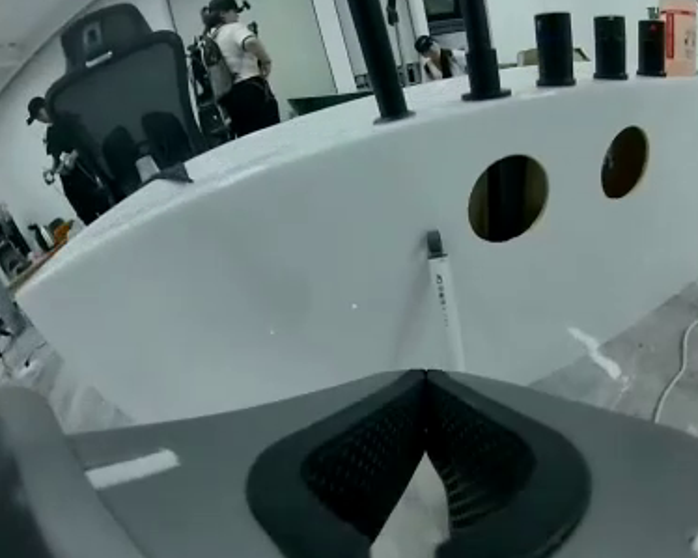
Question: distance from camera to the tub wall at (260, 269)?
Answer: 11.3 in.

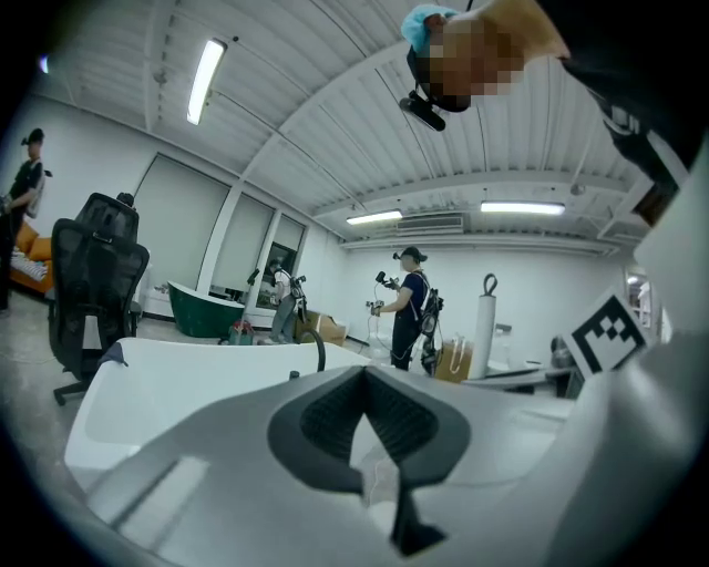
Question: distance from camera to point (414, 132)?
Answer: 54.4 in.

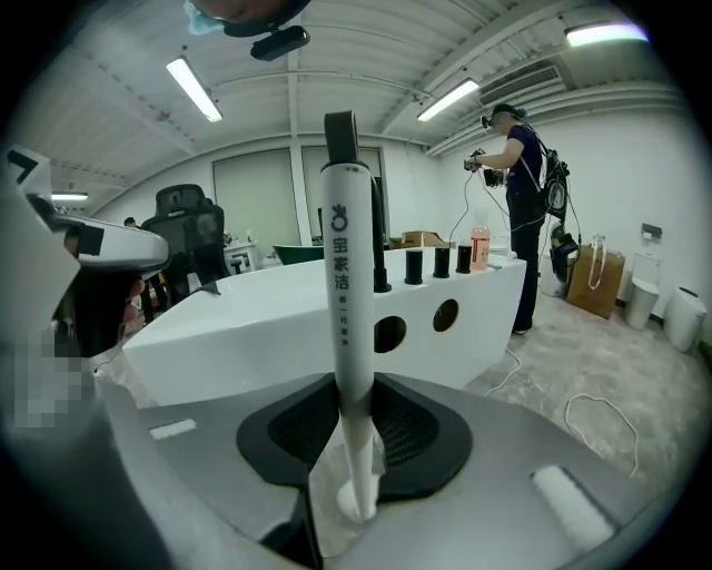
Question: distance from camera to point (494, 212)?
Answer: 92.2 in.

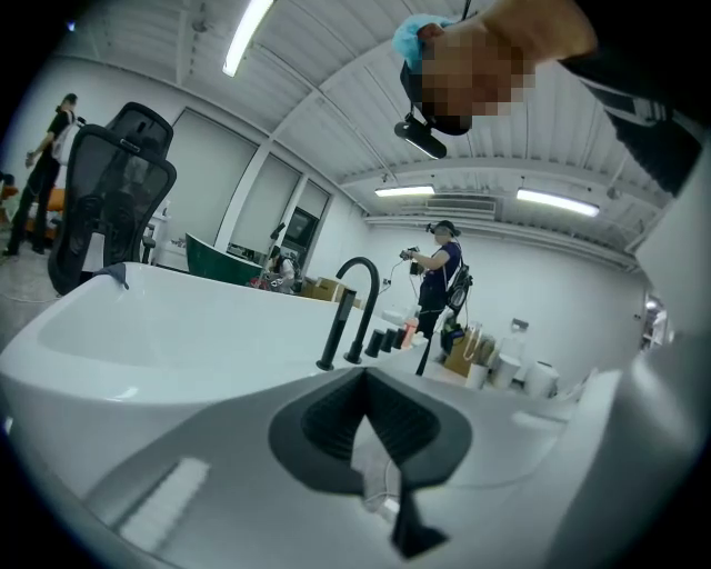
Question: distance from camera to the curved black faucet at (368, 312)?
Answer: 17.6 in.

